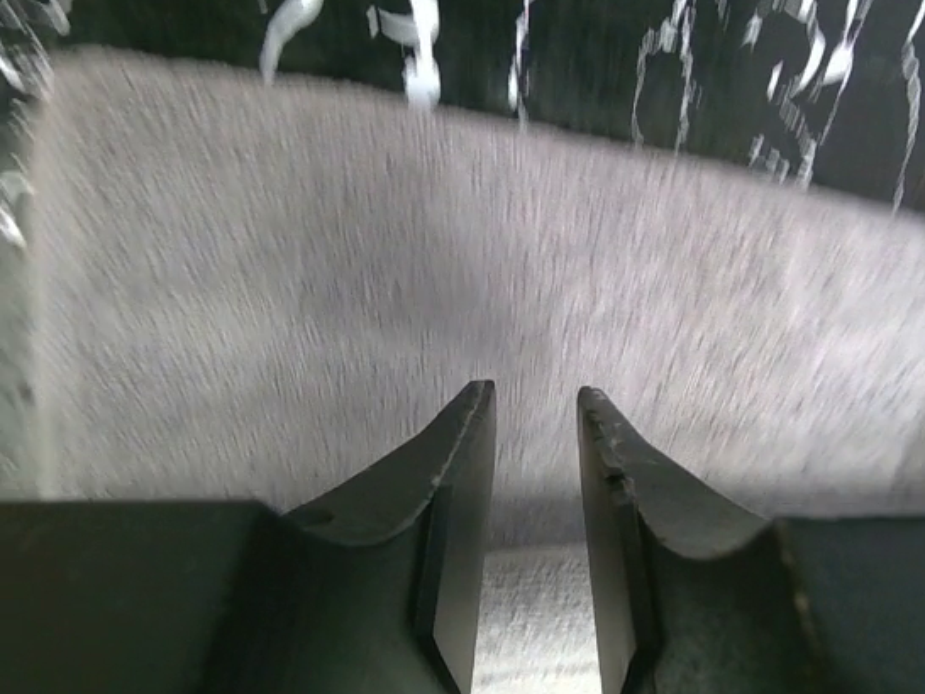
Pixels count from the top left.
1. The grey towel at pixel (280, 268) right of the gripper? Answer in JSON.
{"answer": false}
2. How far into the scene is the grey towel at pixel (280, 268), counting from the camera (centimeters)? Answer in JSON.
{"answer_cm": 13.8}
